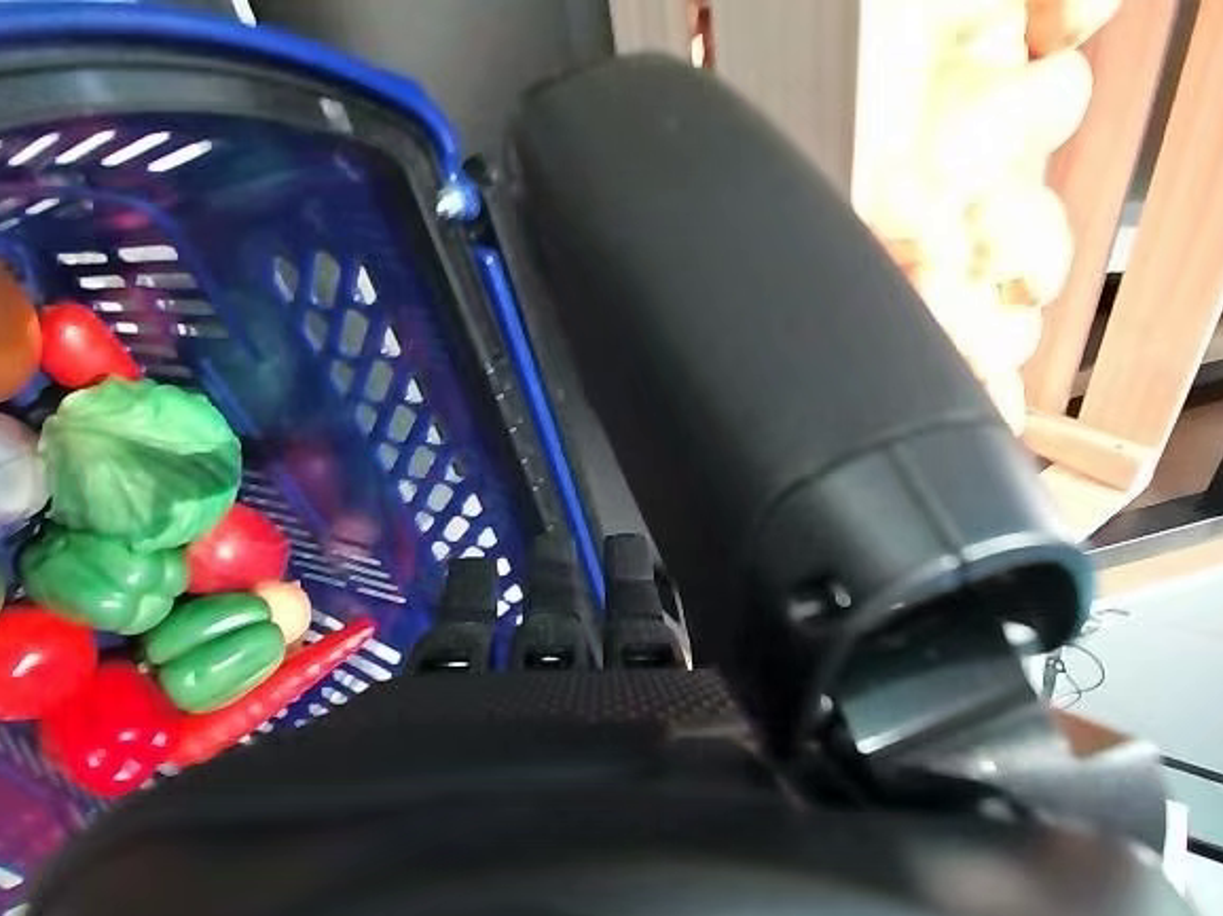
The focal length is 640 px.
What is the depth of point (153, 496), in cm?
35.0
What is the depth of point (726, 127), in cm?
7.7
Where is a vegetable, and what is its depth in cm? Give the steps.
Pixel: (140, 453)
Opposite edges: (117, 535), (163, 386)
Apparent span = sqrt((163 - 117)**2 + (535 - 386)**2) = 156 px
Physical span ~ 8.6 cm
Depth = focal length * physical span / apparent span = 640 * 8.6 / 156 = 35.3 cm
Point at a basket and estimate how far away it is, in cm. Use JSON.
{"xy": [259, 202], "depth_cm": 26.7}
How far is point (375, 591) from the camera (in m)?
0.492
